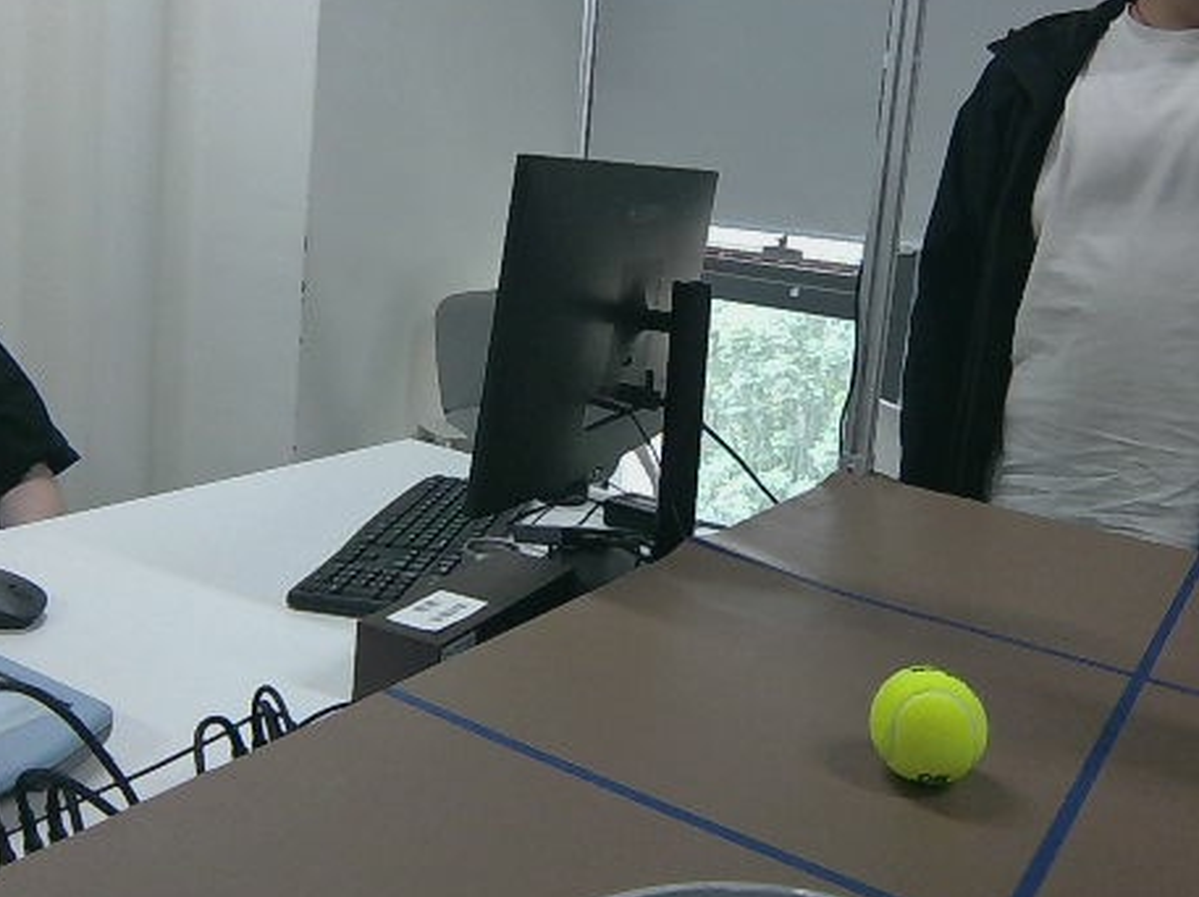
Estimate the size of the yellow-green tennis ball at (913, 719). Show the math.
Real size ≈ 6.8 cm
Edge pixels: (875, 700), (983, 754)
Size in the image = sqrt((983 - 875)^2 + (754 - 700)^2) = 121 px
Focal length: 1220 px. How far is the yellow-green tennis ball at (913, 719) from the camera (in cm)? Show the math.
Distance from the camera = focal length * real size / size in the image = 1220 * 6.8 / 121 = 68.6 cm
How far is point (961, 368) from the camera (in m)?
1.532
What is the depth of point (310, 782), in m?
0.663
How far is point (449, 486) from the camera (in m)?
1.522
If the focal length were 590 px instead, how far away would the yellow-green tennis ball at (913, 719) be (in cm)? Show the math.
Distance from the camera = focal length * real size / size in the image = 590 * 6.8 / 121 = 33.2 cm
